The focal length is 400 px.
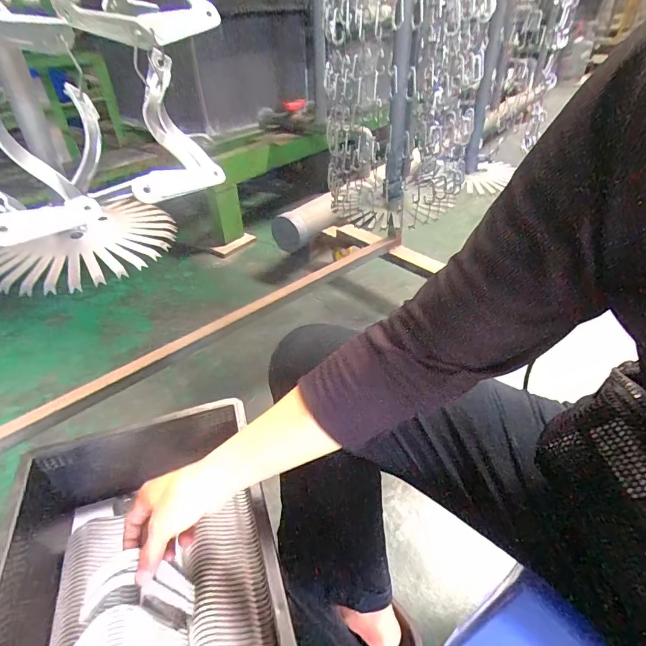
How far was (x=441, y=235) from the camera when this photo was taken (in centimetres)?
108.7

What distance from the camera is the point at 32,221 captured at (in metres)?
0.282

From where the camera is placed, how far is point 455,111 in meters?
0.649

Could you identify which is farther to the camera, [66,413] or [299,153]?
[299,153]

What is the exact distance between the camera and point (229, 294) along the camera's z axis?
4.235 ft

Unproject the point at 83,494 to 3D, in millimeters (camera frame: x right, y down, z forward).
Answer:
(-290, 208, 485)

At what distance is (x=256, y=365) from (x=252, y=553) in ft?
2.186

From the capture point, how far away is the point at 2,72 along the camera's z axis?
1.084 ft

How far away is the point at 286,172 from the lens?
1819mm

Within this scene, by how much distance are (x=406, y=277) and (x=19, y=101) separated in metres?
1.122

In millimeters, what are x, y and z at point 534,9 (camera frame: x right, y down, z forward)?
(300, -445, 567)

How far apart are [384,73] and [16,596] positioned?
0.881 m

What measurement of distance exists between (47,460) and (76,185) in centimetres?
31.4

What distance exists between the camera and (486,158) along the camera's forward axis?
2.612ft

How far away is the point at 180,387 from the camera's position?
3.056 ft

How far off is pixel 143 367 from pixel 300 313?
0.509 metres

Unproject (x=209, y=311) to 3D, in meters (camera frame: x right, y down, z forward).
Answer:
(-0.346, -0.034, 1.222)

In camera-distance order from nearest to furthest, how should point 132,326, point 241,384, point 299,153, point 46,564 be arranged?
point 46,564, point 241,384, point 132,326, point 299,153

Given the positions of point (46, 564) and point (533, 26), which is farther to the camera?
point (533, 26)

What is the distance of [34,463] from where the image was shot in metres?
0.438

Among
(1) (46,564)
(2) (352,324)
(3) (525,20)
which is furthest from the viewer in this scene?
(2) (352,324)

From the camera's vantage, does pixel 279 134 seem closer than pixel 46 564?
No

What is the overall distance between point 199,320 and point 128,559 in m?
0.884
